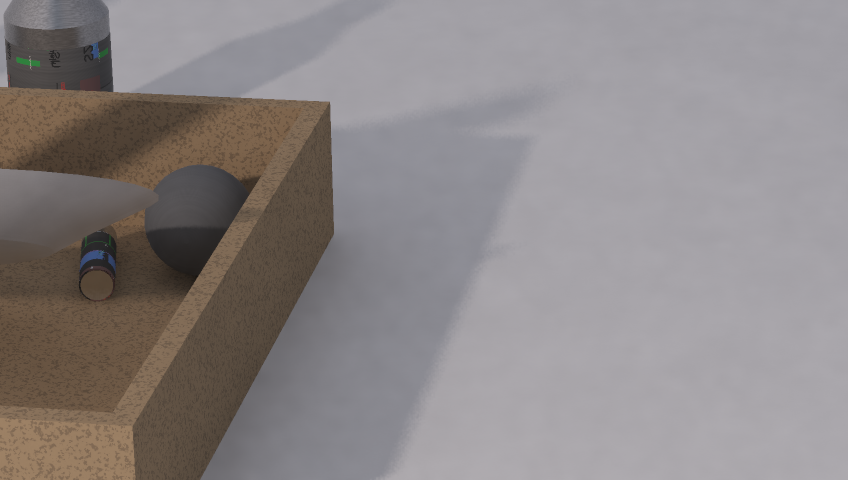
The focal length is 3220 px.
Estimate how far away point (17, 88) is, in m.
1.720
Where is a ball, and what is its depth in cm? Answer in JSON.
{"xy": [192, 215], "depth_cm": 162.8}
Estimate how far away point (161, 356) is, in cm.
139.2
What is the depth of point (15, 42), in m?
1.792
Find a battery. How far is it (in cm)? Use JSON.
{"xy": [98, 264], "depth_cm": 163.1}
